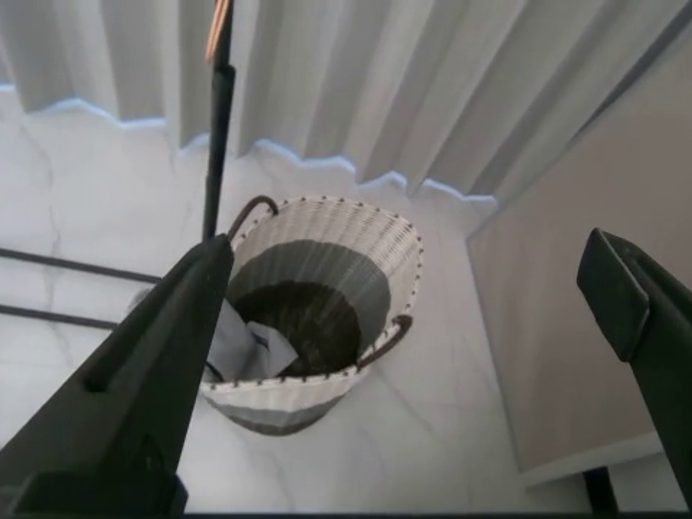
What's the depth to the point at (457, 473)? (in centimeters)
116.4 cm
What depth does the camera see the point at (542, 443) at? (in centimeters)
115.3 cm
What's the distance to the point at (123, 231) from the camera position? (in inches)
50.2 in
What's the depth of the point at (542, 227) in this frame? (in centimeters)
130.6 cm
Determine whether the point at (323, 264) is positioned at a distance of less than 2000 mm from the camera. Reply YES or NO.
YES
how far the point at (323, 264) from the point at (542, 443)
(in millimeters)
719 mm
